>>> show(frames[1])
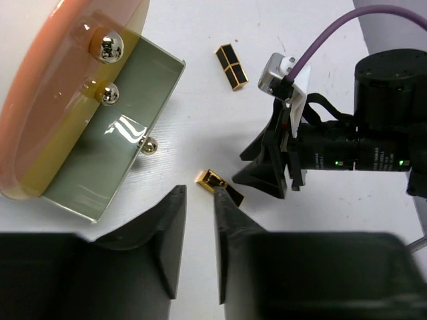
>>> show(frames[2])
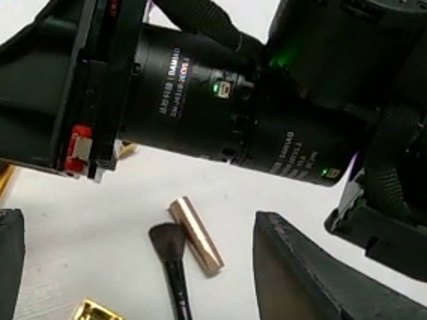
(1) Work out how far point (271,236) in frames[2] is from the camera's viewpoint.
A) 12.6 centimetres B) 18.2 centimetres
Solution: A
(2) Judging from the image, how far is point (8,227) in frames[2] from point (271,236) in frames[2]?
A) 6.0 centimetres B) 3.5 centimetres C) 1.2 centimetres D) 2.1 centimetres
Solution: A
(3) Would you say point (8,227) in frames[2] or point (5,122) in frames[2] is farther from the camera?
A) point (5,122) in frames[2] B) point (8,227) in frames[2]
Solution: A
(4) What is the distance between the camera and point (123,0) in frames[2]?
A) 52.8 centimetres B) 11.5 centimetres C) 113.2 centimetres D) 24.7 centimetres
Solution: D
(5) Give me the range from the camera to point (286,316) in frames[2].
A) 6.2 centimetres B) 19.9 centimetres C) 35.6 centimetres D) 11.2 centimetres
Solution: D
